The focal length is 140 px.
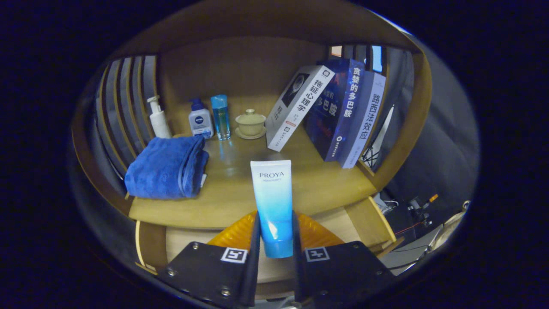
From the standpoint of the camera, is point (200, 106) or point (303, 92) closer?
point (303, 92)

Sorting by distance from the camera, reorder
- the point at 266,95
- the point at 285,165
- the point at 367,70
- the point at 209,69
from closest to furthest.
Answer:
1. the point at 285,165
2. the point at 367,70
3. the point at 209,69
4. the point at 266,95

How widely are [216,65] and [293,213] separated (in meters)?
0.430

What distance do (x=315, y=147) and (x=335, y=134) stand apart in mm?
96

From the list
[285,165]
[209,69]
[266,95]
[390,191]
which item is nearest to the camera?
[285,165]

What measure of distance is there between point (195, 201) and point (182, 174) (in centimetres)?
5.8

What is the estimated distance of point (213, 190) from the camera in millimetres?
228

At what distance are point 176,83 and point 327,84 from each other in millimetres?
412

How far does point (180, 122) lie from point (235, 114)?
0.189 meters

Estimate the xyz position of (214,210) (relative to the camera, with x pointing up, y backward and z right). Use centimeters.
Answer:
(-9.1, -19.4, -9.9)

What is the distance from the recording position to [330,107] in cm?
26.4

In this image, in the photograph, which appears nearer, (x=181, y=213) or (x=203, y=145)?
(x=181, y=213)

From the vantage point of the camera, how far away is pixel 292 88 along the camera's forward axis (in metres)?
0.315

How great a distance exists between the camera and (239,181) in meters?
0.251

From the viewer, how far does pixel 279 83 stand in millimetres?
362

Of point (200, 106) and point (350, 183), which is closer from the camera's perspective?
point (350, 183)

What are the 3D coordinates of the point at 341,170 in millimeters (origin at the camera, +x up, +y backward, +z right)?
(-26, -289, 143)

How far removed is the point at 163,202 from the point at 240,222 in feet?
0.622

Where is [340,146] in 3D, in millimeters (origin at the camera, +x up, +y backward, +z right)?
(34, -286, 140)

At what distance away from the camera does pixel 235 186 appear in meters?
0.241

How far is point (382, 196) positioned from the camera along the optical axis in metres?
0.926

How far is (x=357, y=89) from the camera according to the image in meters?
0.195

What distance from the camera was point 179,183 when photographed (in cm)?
17.7
